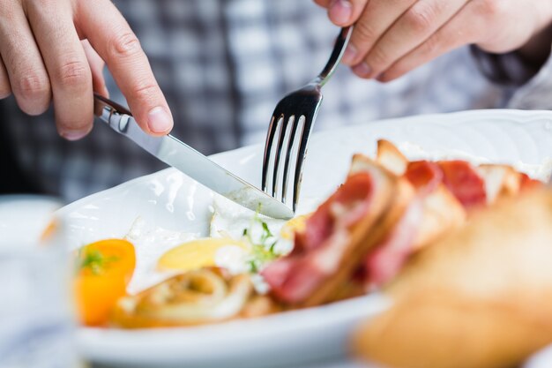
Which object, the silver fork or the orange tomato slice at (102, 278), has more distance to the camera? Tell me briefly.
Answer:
The silver fork is deeper.
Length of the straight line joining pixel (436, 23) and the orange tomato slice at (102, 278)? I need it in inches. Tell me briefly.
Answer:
Around 10.6 inches.
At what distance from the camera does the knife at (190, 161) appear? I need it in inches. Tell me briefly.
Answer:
Depth: 19.8 inches.
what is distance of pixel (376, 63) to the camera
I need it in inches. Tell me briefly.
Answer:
23.3 inches or so.
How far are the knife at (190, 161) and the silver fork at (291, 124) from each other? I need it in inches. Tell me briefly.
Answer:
My estimate is 2.8 inches.
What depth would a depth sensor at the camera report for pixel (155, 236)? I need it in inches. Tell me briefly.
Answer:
20.0 inches, roughly.
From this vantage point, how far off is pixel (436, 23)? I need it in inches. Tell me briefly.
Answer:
Roughly 22.8 inches.
